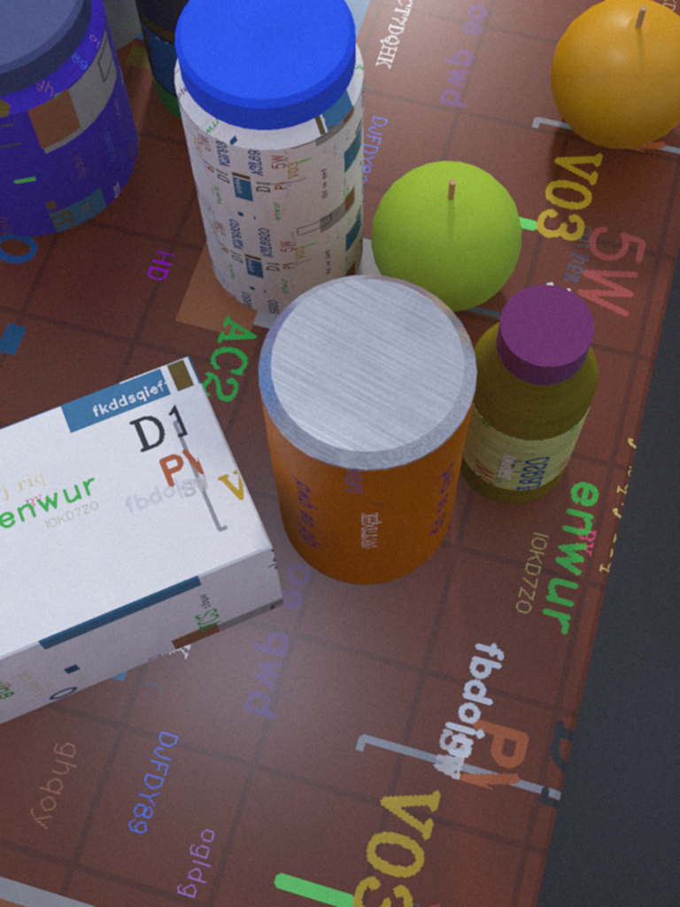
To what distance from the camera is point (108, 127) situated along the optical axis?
503 millimetres

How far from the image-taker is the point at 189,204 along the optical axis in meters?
0.54

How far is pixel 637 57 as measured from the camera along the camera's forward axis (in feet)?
1.65

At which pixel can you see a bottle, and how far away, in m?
(529, 395), 0.410 m

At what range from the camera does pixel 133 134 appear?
1.760 feet

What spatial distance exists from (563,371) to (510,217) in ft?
0.35

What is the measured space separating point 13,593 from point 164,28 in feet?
0.80

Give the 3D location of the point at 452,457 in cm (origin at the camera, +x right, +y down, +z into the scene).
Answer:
(3.5, 0.1, 39.0)

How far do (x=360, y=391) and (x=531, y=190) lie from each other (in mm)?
212

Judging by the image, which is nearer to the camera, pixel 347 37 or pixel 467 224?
pixel 347 37

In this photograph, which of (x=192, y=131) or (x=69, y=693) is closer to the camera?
(x=192, y=131)

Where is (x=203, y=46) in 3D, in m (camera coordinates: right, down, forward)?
(-0.044, -0.132, 0.405)

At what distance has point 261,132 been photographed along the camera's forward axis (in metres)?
0.41

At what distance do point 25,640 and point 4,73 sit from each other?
0.20 metres

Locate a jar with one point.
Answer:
[274, 142]

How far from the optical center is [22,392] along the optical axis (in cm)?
50.8

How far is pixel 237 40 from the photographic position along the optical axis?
405mm

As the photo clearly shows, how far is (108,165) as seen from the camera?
518 millimetres

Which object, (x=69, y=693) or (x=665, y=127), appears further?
(x=665, y=127)
